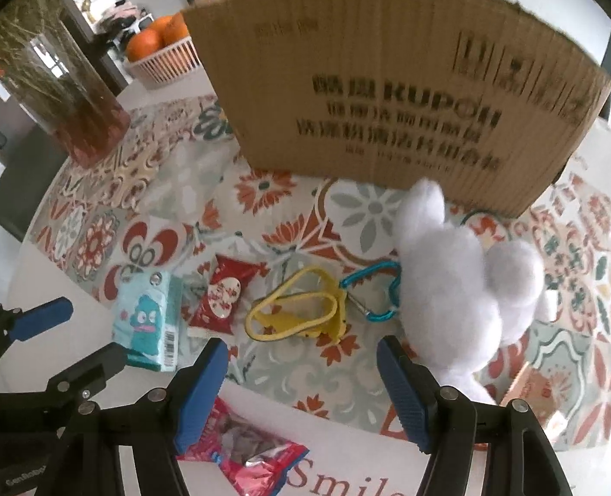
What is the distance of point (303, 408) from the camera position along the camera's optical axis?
144 millimetres

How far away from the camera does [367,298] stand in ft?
0.551

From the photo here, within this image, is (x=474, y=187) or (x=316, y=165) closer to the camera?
(x=474, y=187)

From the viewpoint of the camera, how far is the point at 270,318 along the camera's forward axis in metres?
0.169

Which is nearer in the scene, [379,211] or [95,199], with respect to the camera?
[379,211]

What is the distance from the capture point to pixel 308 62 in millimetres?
113

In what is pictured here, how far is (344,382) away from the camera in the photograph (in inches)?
5.81

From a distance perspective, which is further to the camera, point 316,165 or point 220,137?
point 220,137

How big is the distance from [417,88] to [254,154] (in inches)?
5.24

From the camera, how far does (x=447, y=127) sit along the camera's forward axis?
123 millimetres

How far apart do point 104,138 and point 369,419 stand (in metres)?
0.472

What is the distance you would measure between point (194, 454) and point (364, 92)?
227mm

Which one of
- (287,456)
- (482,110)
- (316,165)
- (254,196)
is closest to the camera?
(482,110)

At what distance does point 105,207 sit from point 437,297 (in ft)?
1.143

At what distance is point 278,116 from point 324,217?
81mm

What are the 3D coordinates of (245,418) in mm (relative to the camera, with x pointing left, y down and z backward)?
(40, 111, -146)

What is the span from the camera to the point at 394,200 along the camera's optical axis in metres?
0.195

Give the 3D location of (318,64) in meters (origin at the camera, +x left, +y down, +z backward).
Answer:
(-0.007, -0.095, -0.113)

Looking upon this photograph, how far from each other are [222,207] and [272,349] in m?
0.125

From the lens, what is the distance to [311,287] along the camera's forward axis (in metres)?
0.177

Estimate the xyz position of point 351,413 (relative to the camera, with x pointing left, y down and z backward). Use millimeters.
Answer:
(-29, 101, -138)

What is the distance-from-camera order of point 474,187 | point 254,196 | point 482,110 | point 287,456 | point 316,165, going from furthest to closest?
point 254,196 → point 316,165 → point 474,187 → point 287,456 → point 482,110

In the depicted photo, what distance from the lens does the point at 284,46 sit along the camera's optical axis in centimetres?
10.6
